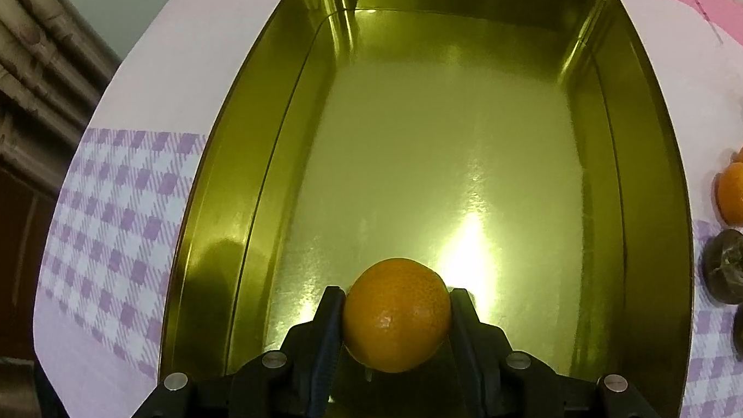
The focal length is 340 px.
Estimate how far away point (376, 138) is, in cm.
16.0
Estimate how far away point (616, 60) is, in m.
0.14
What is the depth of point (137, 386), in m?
0.12
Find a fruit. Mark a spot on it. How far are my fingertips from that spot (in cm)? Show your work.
Where the fingertips would meet: pixel (393, 295), depth: about 13.1 cm
Fruit: pixel (397, 306), depth: about 10.1 cm
Ahead = object depth - fingertip depth = 10.1 - 13.1 = -3.0 cm
Right of the fingertips: about 0.1 cm
Down from the fingertips: about -0.4 cm
Total distance = sqrt(ahead^2 + right^2 + down^2) = sqrt((-3.0)^2 + 0.1^2 + (-0.4)^2) = 3.0 cm
